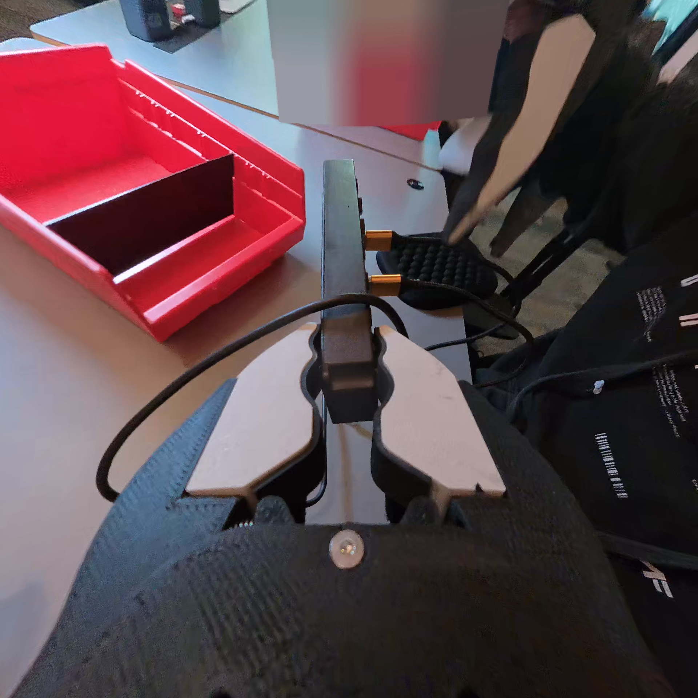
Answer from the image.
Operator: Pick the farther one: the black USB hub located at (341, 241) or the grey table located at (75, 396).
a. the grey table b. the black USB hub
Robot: a
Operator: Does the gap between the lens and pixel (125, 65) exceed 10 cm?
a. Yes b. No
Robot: a
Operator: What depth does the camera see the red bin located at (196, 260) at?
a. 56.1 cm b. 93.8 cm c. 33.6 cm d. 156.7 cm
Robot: c
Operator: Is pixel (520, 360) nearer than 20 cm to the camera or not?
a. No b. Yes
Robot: a
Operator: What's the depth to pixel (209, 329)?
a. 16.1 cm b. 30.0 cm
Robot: b
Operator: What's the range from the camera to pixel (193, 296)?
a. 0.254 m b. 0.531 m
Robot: a
